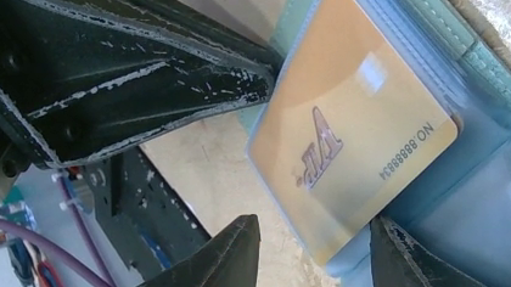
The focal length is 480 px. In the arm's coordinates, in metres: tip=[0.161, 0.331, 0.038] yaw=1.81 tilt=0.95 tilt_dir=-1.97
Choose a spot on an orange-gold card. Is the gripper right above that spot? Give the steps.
Orange-gold card: pixel (351, 127)
Where the gripper would land: (330, 217)
Offset right in the image ≈ 0.008 m
Offset up in the image ≈ 0.031 m
Image right, in the arm's axes = (cos(yaw), sin(yaw)) = (cos(1.81), sin(1.81)) = (-0.237, 0.972)
Image up, in the arm's axes = (-sin(yaw), cos(yaw)) = (-0.972, -0.237)
Move = offset right × image right + offset up × image up = 0.008 × (-0.237, 0.972) + 0.031 × (-0.972, -0.237) = (-0.032, 0.000) m
New position = tip + move = (0.161, 0.331) + (-0.032, 0.000) = (0.129, 0.331) m
Length of the move = √((-0.032)² + 0.000²) = 0.032 m
Lined up (within 0.02 m)? 0.032 ≥ 0.02, so no
